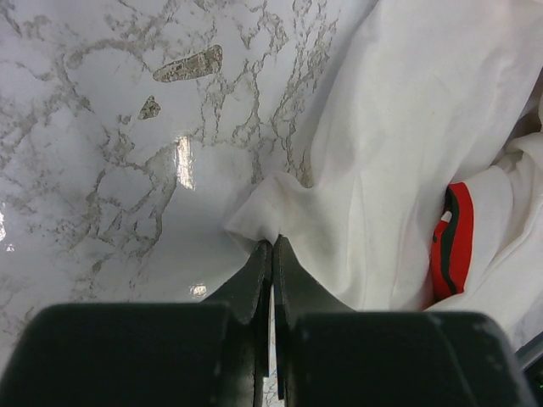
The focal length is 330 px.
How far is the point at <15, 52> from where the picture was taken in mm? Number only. 92
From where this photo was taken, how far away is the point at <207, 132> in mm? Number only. 126
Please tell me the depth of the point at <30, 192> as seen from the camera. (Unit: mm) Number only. 102
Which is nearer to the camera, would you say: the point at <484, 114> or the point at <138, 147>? point at <138, 147>
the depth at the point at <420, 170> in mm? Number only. 186
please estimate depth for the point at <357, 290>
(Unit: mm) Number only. 179
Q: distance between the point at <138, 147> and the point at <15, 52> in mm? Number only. 41
